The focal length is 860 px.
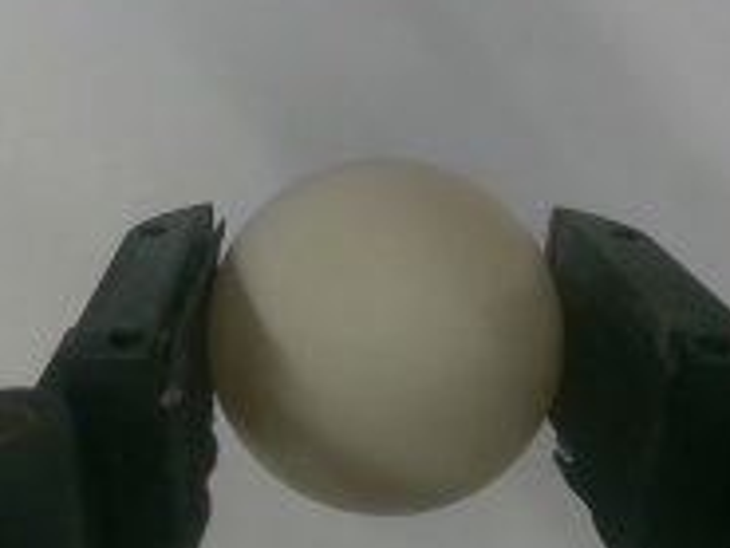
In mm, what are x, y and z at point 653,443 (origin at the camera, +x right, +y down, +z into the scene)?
(25, 15, 79)

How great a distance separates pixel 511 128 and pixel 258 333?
0.17 m

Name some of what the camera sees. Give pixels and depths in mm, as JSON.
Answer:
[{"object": "cream-white ball", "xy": [388, 341], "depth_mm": 88}]

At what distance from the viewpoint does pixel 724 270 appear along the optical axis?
0.26m

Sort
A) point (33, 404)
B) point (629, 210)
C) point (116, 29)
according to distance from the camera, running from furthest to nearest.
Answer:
point (629, 210)
point (116, 29)
point (33, 404)

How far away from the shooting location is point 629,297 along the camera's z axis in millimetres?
87

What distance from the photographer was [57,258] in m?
0.23

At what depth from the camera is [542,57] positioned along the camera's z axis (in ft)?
0.82

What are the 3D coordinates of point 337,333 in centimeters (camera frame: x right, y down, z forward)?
(-0.3, 0.6, 8.9)

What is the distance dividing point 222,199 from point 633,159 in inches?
4.68

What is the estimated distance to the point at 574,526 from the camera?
0.827 ft

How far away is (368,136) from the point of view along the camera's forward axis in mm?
243

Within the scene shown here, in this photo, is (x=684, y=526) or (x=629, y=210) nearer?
(x=684, y=526)

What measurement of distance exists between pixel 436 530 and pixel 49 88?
0.17 metres

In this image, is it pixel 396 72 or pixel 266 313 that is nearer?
pixel 266 313

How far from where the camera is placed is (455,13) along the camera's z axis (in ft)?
0.81

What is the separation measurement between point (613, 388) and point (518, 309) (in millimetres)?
13

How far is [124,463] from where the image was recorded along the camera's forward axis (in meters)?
0.08
